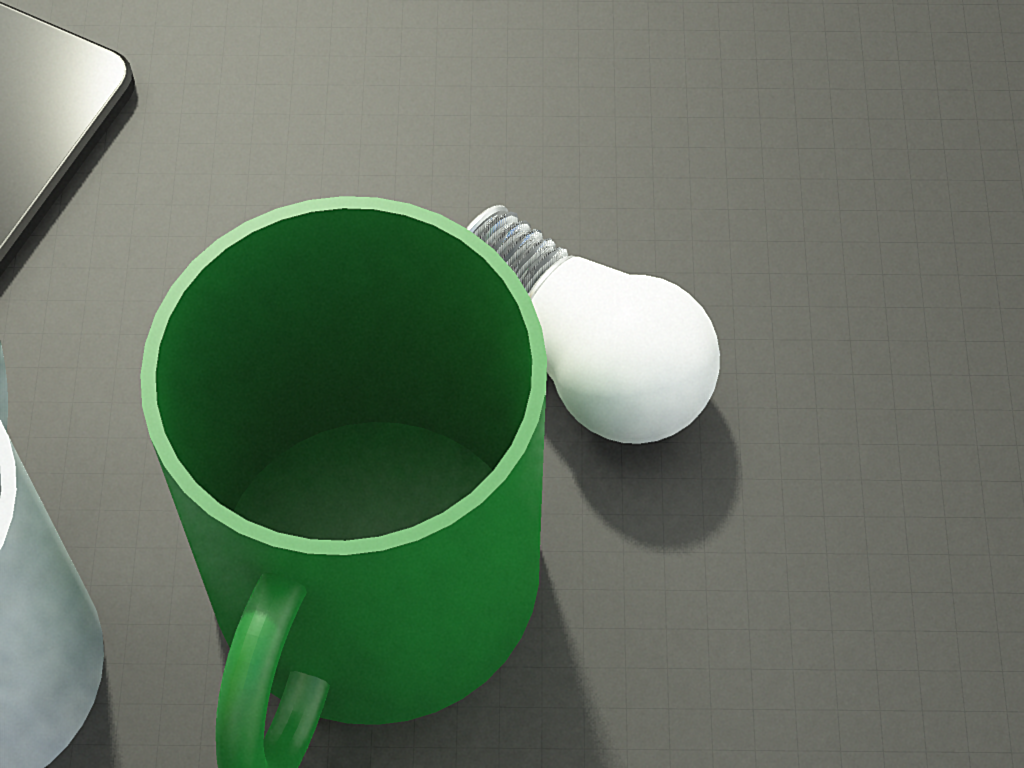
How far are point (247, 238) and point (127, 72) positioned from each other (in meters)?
0.160

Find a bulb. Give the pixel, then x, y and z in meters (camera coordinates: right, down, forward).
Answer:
[611, 336], at (0.024, -0.012, 0.484)

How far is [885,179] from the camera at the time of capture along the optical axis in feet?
1.817

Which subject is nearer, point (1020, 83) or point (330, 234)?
point (330, 234)

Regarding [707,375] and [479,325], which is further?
[707,375]

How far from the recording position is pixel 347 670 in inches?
17.56

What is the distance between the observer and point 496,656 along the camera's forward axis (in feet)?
1.568

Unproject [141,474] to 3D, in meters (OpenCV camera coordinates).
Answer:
(-0.096, 0.023, 0.511)

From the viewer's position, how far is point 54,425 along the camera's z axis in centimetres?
51.8

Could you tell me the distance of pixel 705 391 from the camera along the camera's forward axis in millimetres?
493

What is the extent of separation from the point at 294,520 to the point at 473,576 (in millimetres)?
93

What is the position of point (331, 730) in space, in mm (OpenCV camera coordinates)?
(-44, 84, 480)

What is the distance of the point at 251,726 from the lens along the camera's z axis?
39.6cm

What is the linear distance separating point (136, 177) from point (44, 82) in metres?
0.039

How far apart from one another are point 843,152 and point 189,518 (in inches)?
9.36

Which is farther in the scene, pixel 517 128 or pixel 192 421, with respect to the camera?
pixel 517 128

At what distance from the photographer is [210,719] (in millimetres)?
481

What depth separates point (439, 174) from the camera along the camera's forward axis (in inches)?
21.83
